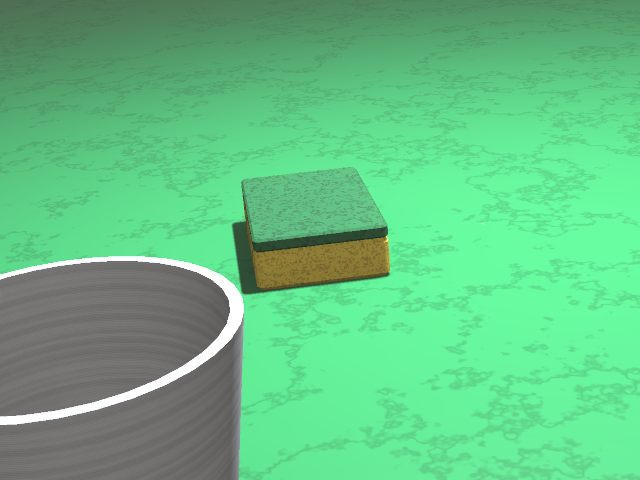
**Question:** Can you tell how far the point at <434, 194> is from the camera?
**Answer:** Estimated at 549 millimeters.

**Question:** Tell me how far into the scene the sponge at <314, 228> sits, measured from the camera.
**Answer:** That's 445 millimeters.

**Question:** Tell me which of the point at <446, 426> and the point at <30, 261> sits nearer to the lens.
**Answer:** The point at <446, 426> is closer to the camera.

**Question:** Taking the point at <238, 375> as the closer one, how much farther is the point at <304, 250>?
**Answer:** Just about 225 millimeters.

**Question:** how far away is the point at <525, 156> from the camera in this shot
**Answer:** The depth is 600 millimeters.

**Question:** depth from camera for the point at <22, 343>
**Answer:** It's about 252 millimeters away.

